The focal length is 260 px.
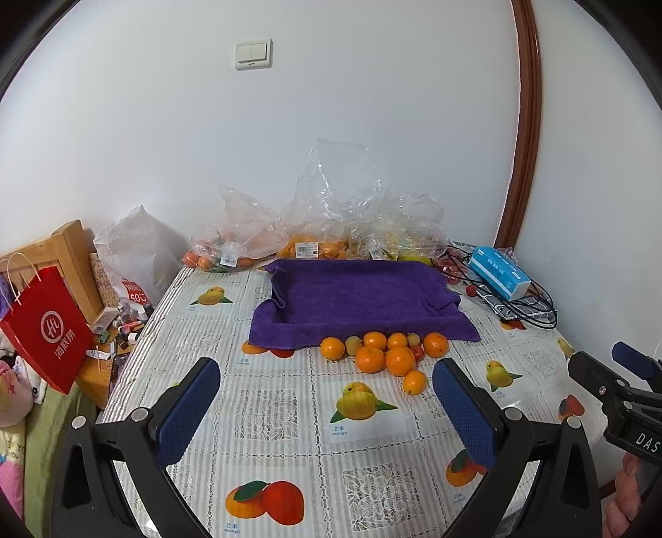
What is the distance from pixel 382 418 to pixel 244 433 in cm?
16.8

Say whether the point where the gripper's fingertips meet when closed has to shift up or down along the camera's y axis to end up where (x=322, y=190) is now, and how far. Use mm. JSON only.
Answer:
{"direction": "up", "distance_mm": 204}

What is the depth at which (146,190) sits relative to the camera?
0.558m

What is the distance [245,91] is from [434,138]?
49.9 cm

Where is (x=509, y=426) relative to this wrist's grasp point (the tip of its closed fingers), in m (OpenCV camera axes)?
(0.059, 0.010, -0.074)

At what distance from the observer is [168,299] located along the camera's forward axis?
0.455 metres

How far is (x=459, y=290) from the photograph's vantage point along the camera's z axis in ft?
1.744

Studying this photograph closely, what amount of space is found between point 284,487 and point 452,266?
1.867ft

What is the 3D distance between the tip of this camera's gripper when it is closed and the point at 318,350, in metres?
0.256

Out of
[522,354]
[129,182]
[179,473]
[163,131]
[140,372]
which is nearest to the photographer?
[179,473]

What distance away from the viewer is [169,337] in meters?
0.369

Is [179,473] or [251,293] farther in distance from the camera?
[251,293]

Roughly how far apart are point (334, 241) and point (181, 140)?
1.604ft

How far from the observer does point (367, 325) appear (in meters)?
0.379

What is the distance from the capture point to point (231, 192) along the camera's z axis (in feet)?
1.477

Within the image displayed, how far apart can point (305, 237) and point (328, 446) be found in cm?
45.7

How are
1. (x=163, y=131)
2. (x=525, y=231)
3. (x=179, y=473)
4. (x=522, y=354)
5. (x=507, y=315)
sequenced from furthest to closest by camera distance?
(x=525, y=231)
(x=163, y=131)
(x=507, y=315)
(x=522, y=354)
(x=179, y=473)

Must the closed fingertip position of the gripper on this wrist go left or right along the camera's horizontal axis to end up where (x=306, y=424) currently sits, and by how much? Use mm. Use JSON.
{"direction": "left", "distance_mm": 24}

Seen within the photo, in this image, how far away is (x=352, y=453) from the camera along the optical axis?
0.240 metres

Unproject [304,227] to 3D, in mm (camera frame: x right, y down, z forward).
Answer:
(-47, -121, 518)

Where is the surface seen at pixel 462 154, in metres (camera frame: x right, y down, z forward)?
(0.385, -0.374, 0.577)

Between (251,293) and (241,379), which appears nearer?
(241,379)

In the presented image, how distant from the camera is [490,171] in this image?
60.3 cm

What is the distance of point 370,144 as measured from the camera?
1.846 ft

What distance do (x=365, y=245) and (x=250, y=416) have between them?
0.430 m

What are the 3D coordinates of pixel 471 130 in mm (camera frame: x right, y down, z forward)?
(407, -438, 533)

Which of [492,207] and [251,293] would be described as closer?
[251,293]
